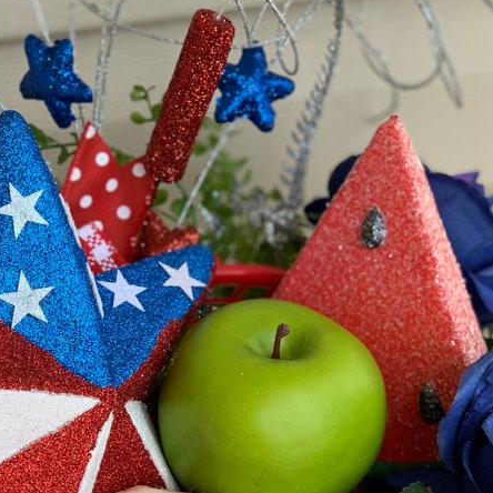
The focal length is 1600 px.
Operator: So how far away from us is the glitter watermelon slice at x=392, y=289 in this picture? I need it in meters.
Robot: 0.584 meters
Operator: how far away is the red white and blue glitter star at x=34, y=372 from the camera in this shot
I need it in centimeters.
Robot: 52.6 centimeters
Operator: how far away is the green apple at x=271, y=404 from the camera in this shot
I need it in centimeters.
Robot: 52.8 centimeters
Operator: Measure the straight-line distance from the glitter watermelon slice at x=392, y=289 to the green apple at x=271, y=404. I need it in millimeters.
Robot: 84 millimeters
